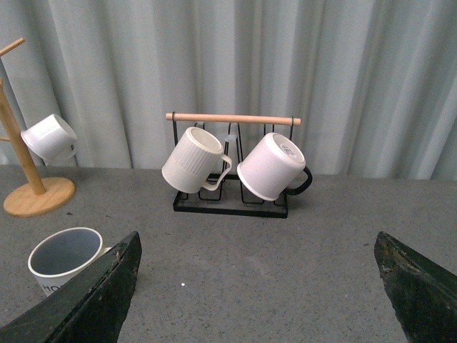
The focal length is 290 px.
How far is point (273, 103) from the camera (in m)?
0.64
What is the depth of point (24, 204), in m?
0.57
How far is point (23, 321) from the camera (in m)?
0.06
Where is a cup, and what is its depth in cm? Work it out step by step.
Position in the image: (196, 155)
Endpoints: (181, 191), (215, 137)
Size in pixels = sqrt((215 - 181)^2 + (191 - 137)^2) = 64 px
Physical size: about 11.5 cm
Distance from the camera = focal length * physical size / size in pixels = 290 * 11.5 / 64 = 52.1 cm
